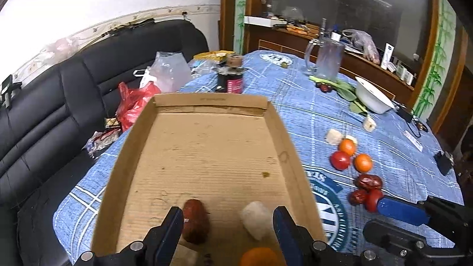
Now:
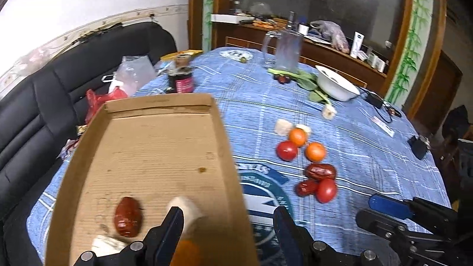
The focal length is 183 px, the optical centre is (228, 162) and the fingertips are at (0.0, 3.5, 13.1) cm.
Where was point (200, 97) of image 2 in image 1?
[257, 100]
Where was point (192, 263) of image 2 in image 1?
out of view
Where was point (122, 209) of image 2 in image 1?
[190, 213]
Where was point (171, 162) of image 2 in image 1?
[232, 164]
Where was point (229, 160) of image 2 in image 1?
[298, 166]
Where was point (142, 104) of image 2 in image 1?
[195, 101]
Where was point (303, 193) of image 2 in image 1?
[356, 202]
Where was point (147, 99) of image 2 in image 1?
[202, 96]
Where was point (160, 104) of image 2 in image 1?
[215, 102]
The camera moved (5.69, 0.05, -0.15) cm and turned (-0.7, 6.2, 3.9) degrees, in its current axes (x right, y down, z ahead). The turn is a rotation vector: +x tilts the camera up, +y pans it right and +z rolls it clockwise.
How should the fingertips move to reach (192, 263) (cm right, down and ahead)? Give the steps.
In image 1: out of view, so can't triangulate
Estimated depth ≈ 13.6 cm
Right of the camera ≈ -3.1 cm
Down from the camera ≈ 8.6 cm
From the fingertips = (right, down, depth) - fingertips = (-3.1, 8.6, 13.6) - (0.0, 3.5, 13.1) = (-3.1, 5.1, 0.5) cm
Between the fingers? no
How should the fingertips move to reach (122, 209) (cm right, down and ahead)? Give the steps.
In image 1: (190, 213)
Lens distortion: too large to triangulate
Estimated depth ≈ 15.6 cm
Right of the camera ≈ -10.6 cm
Down from the camera ≈ 4.7 cm
From the fingertips = (right, down, depth) - fingertips = (-10.6, 4.7, 15.6) - (0.0, 3.5, 13.1) = (-10.6, 1.2, 2.5) cm
Between the fingers? no
